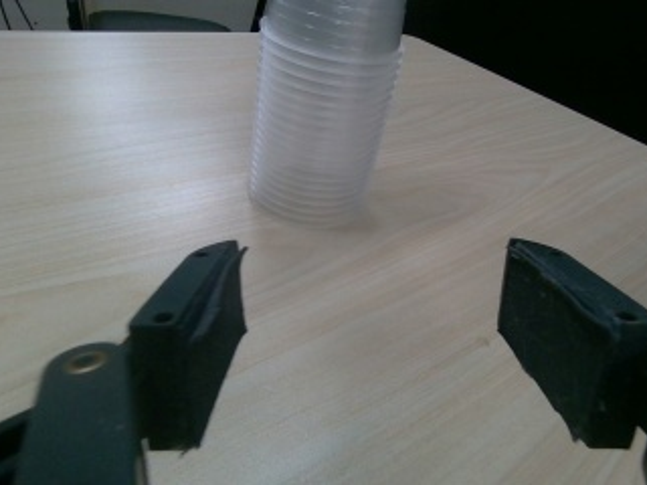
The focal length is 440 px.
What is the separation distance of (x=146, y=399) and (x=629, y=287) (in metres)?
0.277

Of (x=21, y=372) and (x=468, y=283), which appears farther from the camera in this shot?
(x=468, y=283)

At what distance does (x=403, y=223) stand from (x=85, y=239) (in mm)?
170

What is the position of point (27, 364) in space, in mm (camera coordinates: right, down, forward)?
(-105, 43, 156)

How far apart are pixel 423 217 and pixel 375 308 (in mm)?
90

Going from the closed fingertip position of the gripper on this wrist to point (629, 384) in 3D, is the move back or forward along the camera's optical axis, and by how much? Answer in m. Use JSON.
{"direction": "back", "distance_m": 0.045}

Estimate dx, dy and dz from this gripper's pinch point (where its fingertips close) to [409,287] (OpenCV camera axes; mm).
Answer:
(32, 15, 107)

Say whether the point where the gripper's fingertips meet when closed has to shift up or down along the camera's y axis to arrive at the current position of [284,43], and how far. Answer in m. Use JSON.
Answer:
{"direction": "up", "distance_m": 0.095}

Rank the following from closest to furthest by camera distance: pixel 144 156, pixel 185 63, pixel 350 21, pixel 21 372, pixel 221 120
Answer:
pixel 21 372
pixel 350 21
pixel 144 156
pixel 221 120
pixel 185 63

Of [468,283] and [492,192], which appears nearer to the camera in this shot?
[468,283]

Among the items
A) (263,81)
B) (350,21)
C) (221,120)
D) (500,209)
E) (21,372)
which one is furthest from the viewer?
(221,120)

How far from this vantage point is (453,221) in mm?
276

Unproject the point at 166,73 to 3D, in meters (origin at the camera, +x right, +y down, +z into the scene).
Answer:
(-0.135, -0.146, 0.380)

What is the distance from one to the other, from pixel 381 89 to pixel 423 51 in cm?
43.7

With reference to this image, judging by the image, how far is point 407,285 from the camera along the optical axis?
22.2cm

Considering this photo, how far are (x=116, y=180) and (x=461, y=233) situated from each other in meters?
0.204

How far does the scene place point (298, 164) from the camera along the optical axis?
222 millimetres

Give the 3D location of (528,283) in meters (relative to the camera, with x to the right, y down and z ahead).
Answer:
(0.043, 0.009, 0.090)

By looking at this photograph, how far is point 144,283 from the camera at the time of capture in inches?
7.62

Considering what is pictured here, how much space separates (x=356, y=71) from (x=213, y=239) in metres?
0.107

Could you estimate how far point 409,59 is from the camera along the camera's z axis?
548 mm

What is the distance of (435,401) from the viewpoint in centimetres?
17.2

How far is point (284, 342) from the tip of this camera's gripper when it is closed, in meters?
0.081

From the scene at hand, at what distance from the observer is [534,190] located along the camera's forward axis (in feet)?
1.071

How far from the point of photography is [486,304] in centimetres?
22.1

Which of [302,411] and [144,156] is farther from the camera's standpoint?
[144,156]

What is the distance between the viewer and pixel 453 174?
325 millimetres
